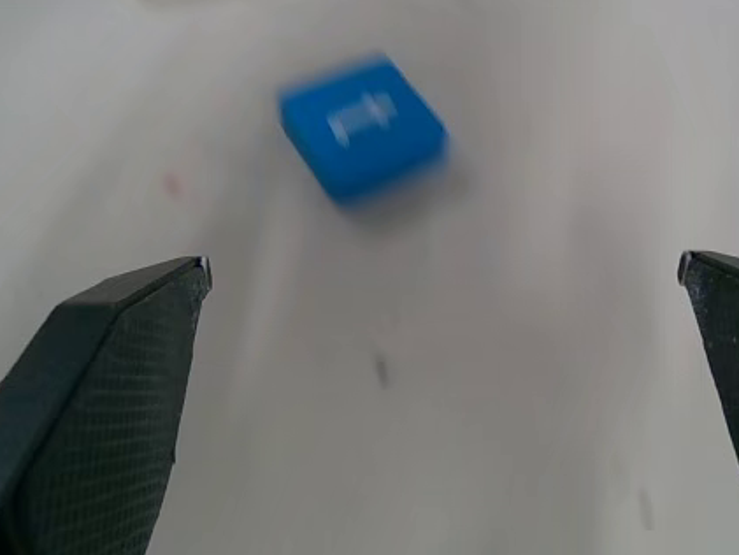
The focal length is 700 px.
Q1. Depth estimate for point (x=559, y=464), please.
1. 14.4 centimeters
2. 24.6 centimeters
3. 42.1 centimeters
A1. 1.

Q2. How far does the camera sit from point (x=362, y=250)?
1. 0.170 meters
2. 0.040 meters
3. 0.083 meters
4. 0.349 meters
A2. 1.

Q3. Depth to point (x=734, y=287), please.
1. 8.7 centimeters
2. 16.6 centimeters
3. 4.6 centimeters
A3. 1.

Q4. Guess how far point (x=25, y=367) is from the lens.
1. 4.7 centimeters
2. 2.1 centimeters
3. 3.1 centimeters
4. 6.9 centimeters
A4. 4.

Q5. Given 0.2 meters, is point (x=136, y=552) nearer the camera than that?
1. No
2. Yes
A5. 2.

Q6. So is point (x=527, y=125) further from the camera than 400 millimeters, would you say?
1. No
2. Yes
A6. 1.

